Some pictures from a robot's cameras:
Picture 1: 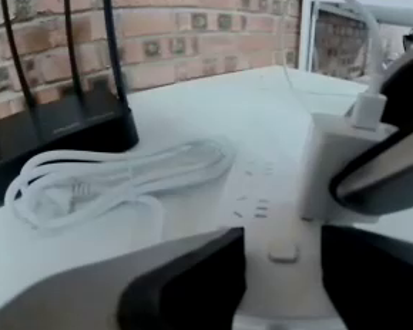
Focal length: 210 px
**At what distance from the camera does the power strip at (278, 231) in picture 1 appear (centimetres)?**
About 11.3 cm.

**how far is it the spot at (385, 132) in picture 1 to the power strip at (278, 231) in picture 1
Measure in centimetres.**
About 7.6 cm.

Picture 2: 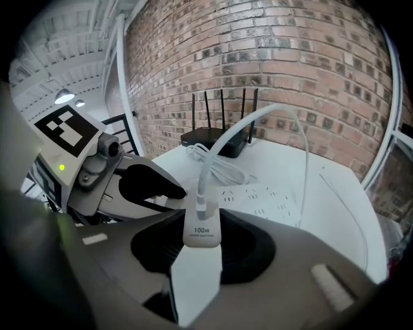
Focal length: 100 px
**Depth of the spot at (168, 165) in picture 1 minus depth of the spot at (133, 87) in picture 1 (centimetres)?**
About -26.0 cm.

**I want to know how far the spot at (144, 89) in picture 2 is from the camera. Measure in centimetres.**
About 77.6 cm.

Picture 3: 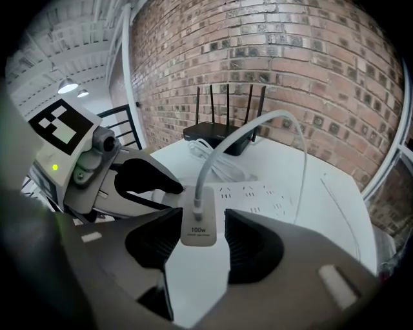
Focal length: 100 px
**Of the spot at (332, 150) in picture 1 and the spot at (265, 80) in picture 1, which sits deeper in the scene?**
The spot at (265, 80) in picture 1.

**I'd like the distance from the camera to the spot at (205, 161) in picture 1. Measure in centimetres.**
About 20.9 cm.

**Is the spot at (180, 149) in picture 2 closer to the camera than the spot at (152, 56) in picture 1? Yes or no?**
Yes.

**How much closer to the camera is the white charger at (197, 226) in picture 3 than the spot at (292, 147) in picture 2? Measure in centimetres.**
26.3 cm.

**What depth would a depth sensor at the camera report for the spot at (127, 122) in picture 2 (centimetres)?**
About 111.0 cm.

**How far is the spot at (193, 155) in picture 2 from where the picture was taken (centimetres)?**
About 29.0 cm.

